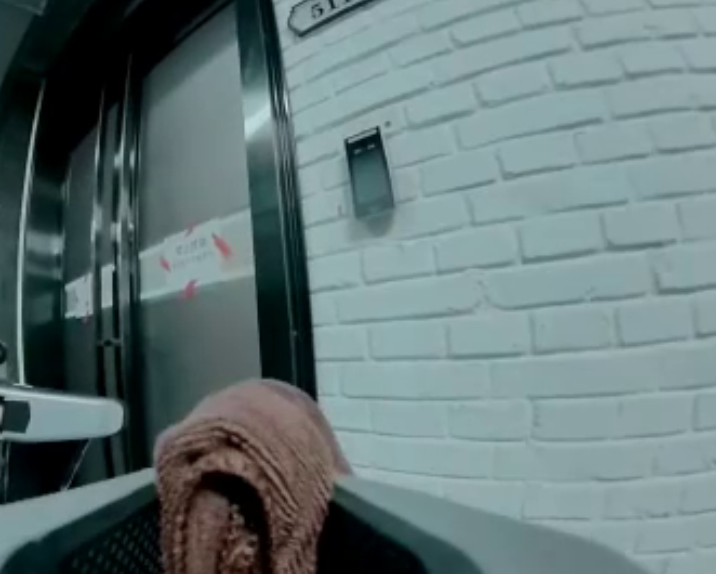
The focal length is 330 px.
Input: Relative to the surface at x=247, y=131, how far back does the surface at x=161, y=362 sit in centimeters? Roughly is fine. Use a full sentence.
Output: Behind the surface at x=247, y=131, at a greater camera distance, sits the surface at x=161, y=362, by 37cm.
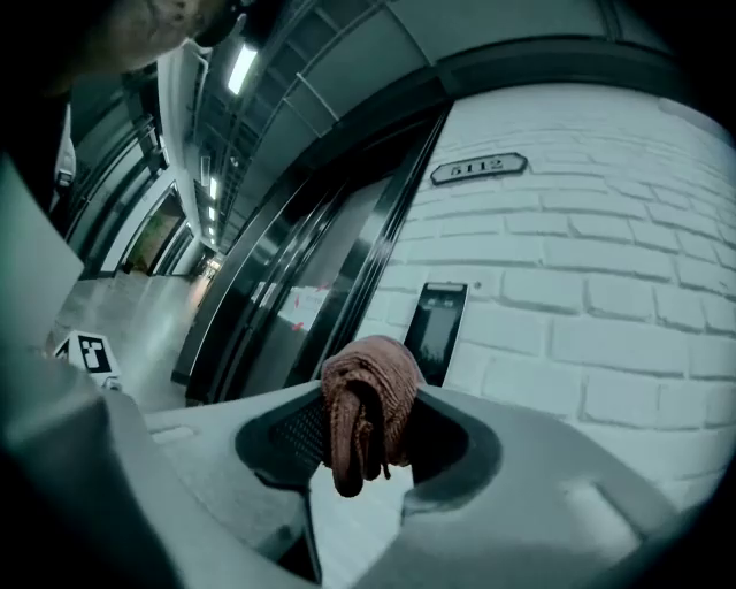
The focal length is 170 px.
Input: Relative to the surface at x=328, y=397, how far back does the surface at x=373, y=272 sit in centimeters? Roughly is fine. Use a full sentence.
Output: Behind the surface at x=328, y=397, at a greater camera distance, sits the surface at x=373, y=272, by 30cm.
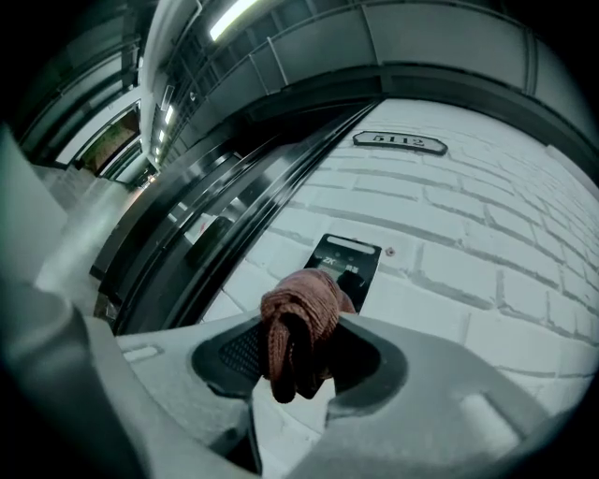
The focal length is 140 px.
Input: Relative to the number plate at pixel x=400, y=140, how far back does the surface at x=290, y=108 sit in centimeters? Roughly is fine. Use a full sentence.
Output: Behind the number plate at pixel x=400, y=140, at a greater camera distance, sits the surface at x=290, y=108, by 129cm.
